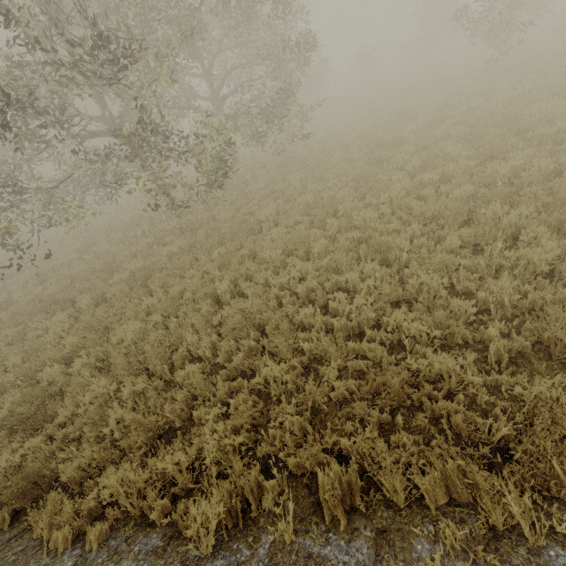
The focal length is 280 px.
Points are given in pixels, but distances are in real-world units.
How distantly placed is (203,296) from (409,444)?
526 cm

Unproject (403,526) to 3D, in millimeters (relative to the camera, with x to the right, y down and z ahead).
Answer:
(1189, 2400, 2787)

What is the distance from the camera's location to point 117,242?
43.2 ft

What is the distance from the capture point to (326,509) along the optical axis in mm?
3051

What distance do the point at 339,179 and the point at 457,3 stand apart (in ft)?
93.1

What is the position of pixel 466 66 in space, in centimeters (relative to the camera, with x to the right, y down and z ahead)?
(1156, -1362, 1783)

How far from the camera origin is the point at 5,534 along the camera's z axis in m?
4.09

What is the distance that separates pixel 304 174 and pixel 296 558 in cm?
1131

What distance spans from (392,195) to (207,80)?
12.6 m

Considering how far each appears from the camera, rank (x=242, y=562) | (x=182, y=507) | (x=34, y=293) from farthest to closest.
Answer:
(x=34, y=293)
(x=182, y=507)
(x=242, y=562)

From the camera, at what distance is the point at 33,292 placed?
11.1m

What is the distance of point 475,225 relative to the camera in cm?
586

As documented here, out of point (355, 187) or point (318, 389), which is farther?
point (355, 187)

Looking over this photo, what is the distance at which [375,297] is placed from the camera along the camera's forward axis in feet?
16.9

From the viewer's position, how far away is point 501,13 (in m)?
12.9

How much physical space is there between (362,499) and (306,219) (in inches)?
283

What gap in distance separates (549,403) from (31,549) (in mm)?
6419

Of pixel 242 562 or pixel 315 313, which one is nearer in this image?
pixel 242 562

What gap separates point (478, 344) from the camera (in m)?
4.23

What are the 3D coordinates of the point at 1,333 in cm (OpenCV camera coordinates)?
(-897, 162, 902)

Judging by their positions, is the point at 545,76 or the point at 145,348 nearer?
the point at 145,348

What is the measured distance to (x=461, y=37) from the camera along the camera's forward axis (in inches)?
1106

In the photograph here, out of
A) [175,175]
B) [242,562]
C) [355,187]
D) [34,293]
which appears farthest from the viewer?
[34,293]
